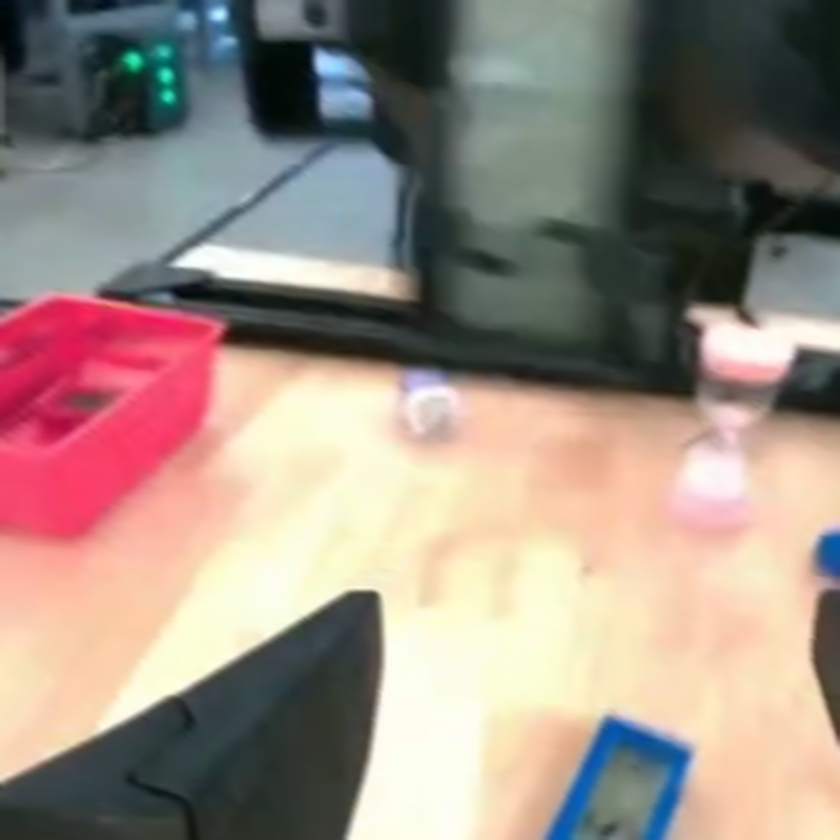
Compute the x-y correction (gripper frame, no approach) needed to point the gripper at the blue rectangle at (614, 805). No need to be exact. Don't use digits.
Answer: right: two centimetres; down: fifteen centimetres
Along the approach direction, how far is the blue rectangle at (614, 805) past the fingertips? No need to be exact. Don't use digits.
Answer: thirteen centimetres
